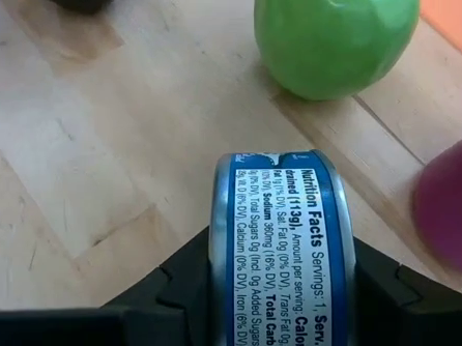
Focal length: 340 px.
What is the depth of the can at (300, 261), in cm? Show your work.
True span ≈ 3.3 cm
Edge pixels: (209, 261), (355, 261)
Span in pixels = 355 − 209 = 146 px
Distance = focal length × true span / span in pixels = 340 × 3.3 / 146 = 7.7 cm
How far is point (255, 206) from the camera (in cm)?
8.2
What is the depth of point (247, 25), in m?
0.216
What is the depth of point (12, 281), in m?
0.147
